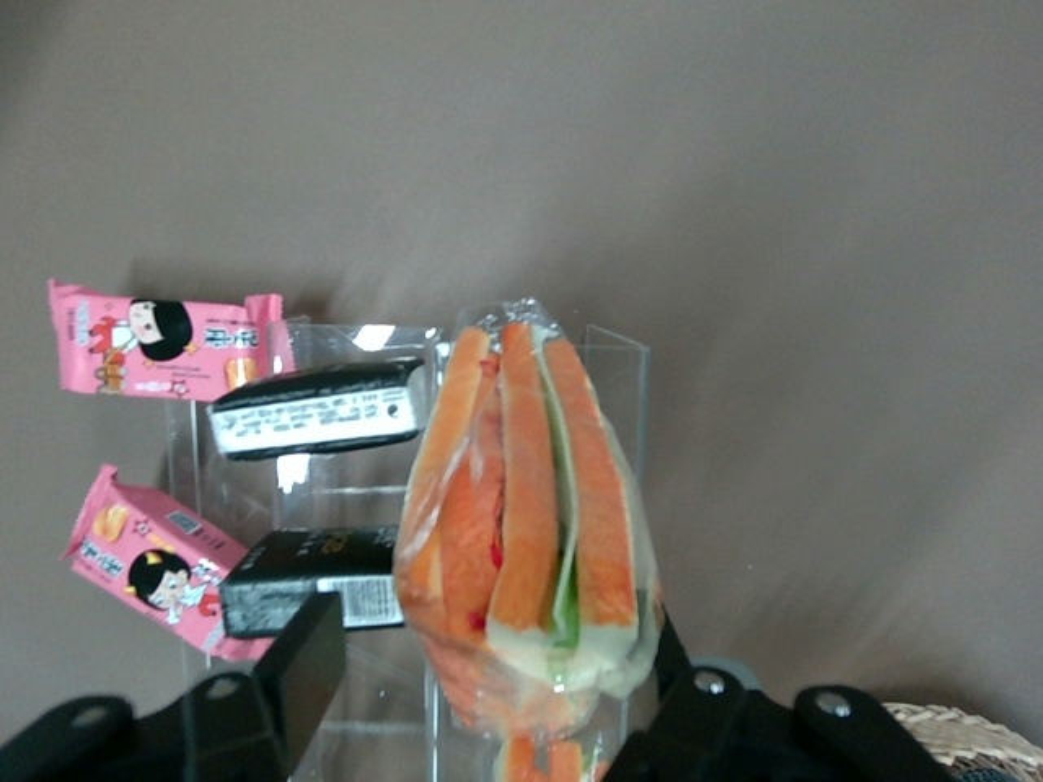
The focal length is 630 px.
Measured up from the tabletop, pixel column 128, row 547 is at 6.8 centimetres.
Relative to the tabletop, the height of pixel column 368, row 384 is 13.9 centimetres.
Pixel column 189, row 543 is 6.5 centimetres above the tabletop.
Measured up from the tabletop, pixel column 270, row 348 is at 6.1 centimetres.
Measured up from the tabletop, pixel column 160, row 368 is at 6.6 centimetres.
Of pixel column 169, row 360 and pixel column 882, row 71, pixel column 169, row 360 is higher.
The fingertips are 22.3 centimetres off the tabletop.
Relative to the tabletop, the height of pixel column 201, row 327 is 6.5 centimetres.
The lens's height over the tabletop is 36.8 centimetres.
